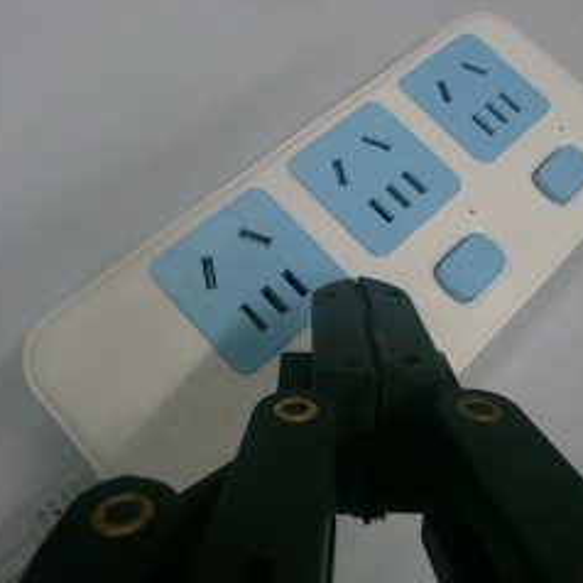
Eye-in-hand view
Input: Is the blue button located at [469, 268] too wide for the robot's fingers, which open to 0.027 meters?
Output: Nope
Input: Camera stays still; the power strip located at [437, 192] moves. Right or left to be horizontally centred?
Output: left
